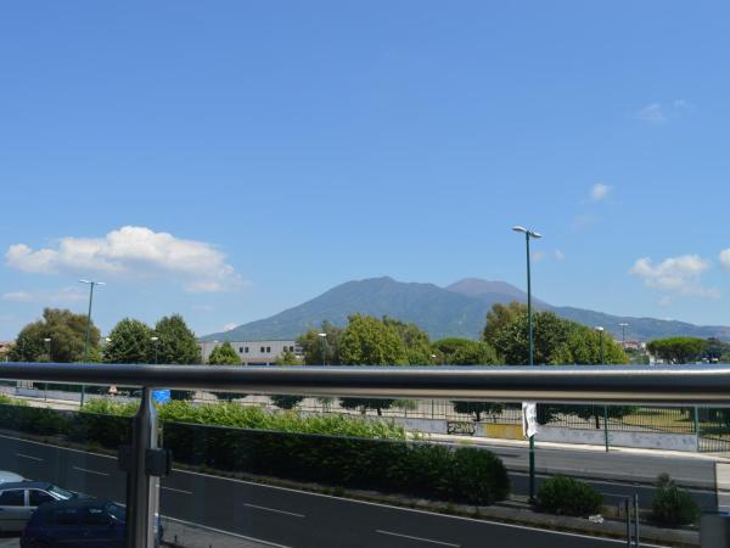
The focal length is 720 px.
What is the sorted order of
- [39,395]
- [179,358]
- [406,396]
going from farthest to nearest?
[179,358], [39,395], [406,396]

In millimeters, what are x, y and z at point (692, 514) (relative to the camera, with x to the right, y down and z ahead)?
(551, 404, 1209)

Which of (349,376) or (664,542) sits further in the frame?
(349,376)

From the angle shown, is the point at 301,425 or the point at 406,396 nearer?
the point at 406,396

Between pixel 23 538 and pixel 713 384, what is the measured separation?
6.45 feet

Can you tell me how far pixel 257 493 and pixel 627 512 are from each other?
89 centimetres

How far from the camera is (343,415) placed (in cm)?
161

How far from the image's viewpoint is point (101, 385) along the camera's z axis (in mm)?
2105

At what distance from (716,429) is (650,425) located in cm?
13

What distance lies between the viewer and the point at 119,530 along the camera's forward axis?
1937mm

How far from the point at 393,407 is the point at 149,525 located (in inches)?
32.0

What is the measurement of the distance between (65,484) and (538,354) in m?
53.0

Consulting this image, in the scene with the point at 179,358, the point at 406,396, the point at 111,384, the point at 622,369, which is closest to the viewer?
the point at 622,369

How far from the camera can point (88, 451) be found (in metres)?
2.26

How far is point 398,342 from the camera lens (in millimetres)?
72250

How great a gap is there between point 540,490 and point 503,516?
0.10m

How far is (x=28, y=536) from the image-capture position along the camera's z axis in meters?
2.14

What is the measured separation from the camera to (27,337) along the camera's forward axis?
7281 cm

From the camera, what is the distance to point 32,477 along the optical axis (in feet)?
8.00

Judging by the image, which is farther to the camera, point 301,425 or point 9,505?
point 9,505

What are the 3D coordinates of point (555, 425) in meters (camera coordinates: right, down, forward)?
(0.36, 0.29, 1.37)

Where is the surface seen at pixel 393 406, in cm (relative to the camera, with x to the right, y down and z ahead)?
(6, 28, 154)

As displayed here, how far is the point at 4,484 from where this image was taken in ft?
7.66
